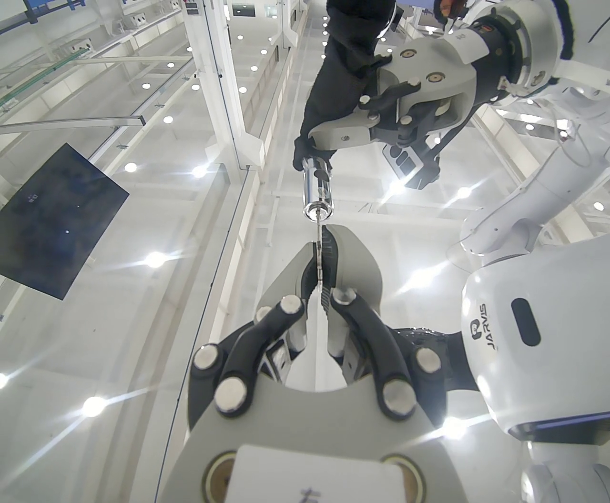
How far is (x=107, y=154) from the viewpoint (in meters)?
3.372

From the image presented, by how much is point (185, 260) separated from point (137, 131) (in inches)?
100.84

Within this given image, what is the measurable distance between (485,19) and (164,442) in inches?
119.05

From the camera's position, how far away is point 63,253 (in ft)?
6.709

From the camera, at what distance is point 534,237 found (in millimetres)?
436

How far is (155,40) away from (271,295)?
7.288 meters

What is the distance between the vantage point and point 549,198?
1.275ft

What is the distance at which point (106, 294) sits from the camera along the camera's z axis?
97.91 inches

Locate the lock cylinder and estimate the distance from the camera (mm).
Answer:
(318,191), 155 mm

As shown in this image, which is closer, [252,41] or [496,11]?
[496,11]

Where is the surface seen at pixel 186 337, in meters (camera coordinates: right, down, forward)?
(-1.356, 1.051, 2.426)

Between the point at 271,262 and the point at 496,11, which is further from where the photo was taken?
the point at 271,262

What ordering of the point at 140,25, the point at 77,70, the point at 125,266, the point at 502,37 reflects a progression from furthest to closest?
the point at 140,25
the point at 77,70
the point at 125,266
the point at 502,37

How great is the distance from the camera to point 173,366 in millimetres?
2246

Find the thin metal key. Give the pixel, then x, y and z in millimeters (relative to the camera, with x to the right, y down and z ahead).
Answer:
(318, 254), at (5, 6, 114)

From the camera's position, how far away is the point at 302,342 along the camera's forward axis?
0.300 ft

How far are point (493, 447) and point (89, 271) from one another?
4.732 metres

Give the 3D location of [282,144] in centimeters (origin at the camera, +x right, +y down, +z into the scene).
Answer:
(-54.9, -200.7, 468.1)

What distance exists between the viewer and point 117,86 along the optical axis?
4.104 metres
